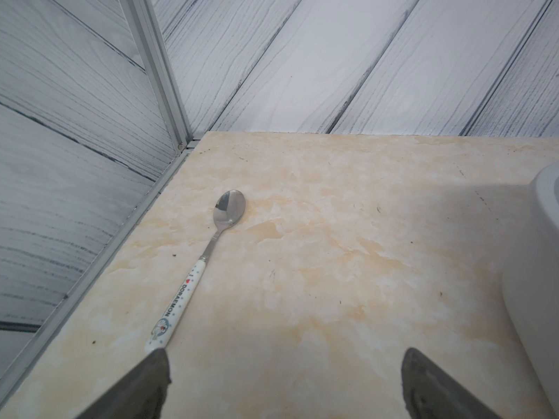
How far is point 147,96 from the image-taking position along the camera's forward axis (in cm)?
38.7

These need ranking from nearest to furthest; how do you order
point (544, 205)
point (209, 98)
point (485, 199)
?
point (544, 205), point (485, 199), point (209, 98)

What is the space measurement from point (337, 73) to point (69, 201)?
0.40 meters

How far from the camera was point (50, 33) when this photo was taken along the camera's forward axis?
0.26m

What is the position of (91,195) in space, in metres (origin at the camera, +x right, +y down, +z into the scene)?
(-0.242, -0.017, 0.300)

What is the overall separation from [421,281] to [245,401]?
169 millimetres

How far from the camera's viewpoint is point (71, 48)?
27.7 centimetres

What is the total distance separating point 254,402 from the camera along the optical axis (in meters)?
0.15

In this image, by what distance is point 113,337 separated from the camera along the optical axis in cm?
18.0

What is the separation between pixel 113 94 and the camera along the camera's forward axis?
0.33m

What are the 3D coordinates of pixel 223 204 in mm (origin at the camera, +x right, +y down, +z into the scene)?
(-62, -4, 264)

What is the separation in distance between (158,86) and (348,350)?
443mm

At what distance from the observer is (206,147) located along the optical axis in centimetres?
39.3

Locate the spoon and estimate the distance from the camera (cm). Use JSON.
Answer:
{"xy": [230, 210], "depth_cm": 25.9}

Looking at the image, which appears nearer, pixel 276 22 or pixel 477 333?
pixel 477 333

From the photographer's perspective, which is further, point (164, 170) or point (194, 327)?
point (164, 170)

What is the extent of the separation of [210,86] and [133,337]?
0.37 meters

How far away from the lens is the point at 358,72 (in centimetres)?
37.1
